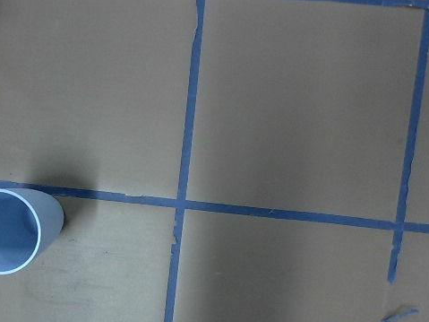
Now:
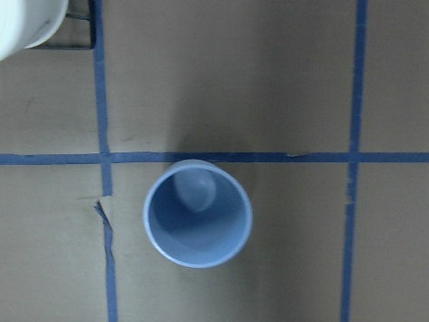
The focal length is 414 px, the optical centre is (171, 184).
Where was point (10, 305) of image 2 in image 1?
out of view
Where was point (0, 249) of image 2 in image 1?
out of view
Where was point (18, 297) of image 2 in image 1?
out of view
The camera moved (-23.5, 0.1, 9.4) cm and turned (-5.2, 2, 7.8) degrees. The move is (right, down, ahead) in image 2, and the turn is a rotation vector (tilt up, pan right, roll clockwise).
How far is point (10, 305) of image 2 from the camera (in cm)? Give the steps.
Same point in image 1: out of view, so can't triangulate
Depth ≈ 40.3 cm
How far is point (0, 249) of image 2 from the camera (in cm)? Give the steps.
Same point in image 1: out of view, so can't triangulate
Depth ≈ 39.4 cm
